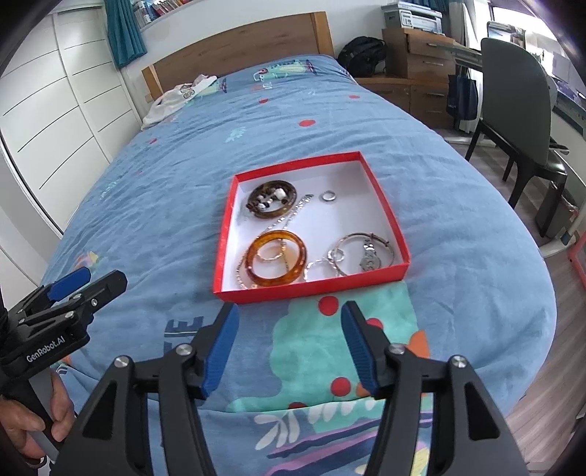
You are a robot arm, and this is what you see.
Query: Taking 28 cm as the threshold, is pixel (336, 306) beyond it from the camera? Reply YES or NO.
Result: NO.
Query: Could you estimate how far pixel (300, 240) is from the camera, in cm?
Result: 27.0 cm.
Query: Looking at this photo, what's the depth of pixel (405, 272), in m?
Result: 0.207 m.
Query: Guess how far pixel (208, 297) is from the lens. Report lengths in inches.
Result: 10.2 in.
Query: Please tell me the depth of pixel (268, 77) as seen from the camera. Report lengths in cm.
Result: 107.5 cm.
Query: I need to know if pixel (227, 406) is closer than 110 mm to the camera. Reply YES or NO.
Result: NO.
